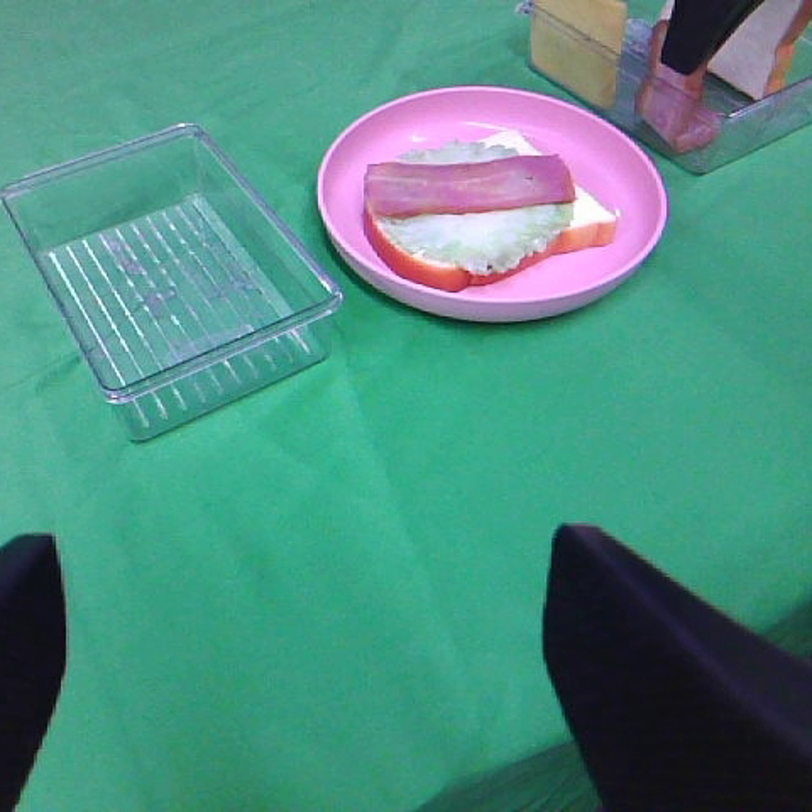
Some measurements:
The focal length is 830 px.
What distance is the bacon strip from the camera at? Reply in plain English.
It's about 0.513 metres away.

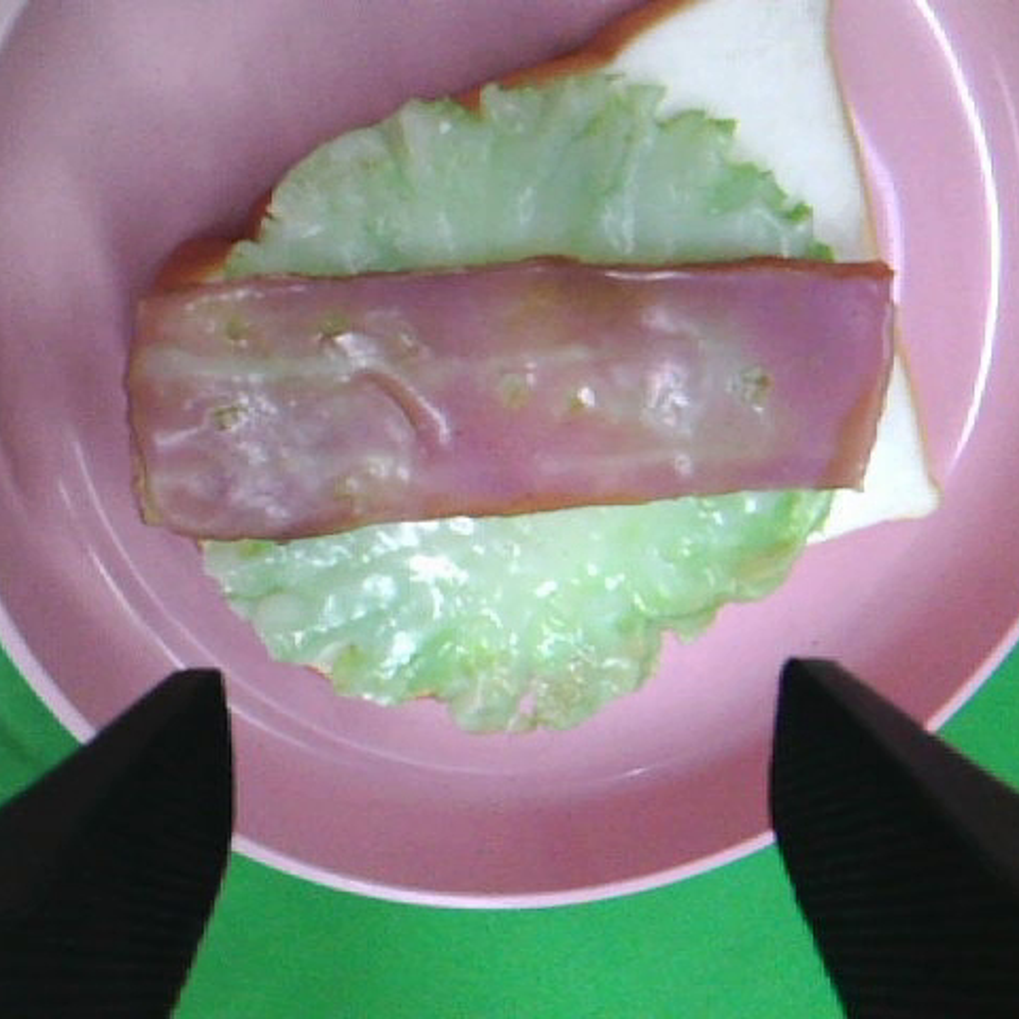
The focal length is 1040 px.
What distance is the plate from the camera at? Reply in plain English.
It's about 0.161 metres away.

